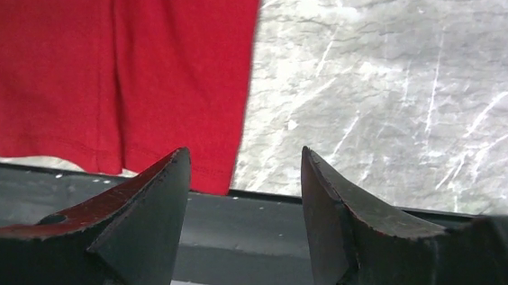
Prompt: how much further does the gripper need to advance to be level with the red cloth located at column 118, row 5
Response: about 17.0 cm

Prompt: The red cloth: left or right of the hand?
Response: left

